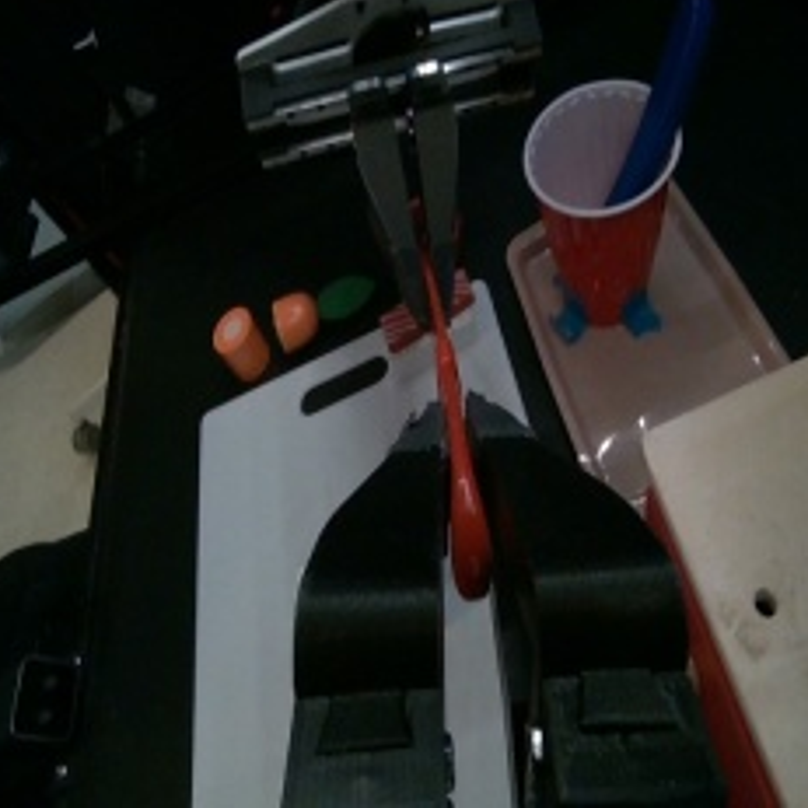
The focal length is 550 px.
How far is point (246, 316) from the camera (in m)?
0.494
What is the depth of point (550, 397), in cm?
42.4
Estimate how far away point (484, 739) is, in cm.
32.9
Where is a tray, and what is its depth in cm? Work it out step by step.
Location: (613, 386)
Opposite edges: (554, 388), (734, 274)
Apparent span = √((734 − 554)² + (388 − 274)²) = 213 px
Actual span ≈ 15.4 cm
Depth = focal length × actual span / apparent span = 550 × 15.4 / 213 = 39.8 cm
